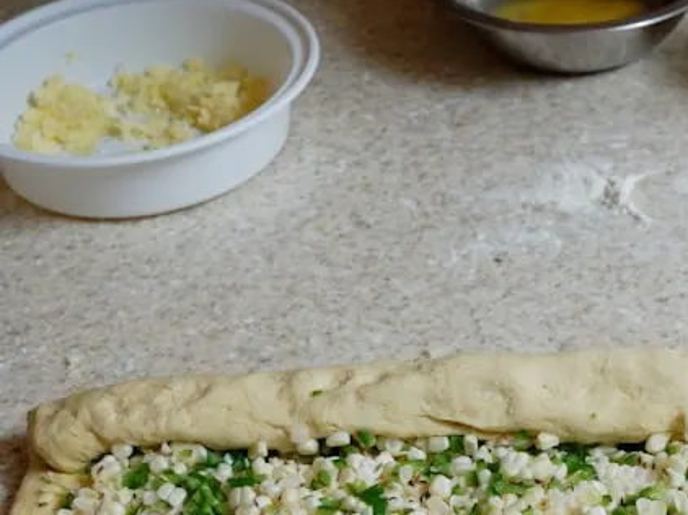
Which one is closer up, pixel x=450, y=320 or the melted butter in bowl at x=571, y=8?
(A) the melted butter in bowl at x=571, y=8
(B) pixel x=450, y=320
(B)
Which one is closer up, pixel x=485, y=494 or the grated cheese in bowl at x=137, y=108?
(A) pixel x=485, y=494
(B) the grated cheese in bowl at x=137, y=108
(A)
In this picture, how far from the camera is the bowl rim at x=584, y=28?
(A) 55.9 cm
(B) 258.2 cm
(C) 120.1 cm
(C)
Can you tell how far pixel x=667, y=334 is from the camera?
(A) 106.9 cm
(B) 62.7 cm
(A)
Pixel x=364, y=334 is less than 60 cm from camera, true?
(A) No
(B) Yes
(A)
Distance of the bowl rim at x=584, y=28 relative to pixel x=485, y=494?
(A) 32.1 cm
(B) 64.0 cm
(A)
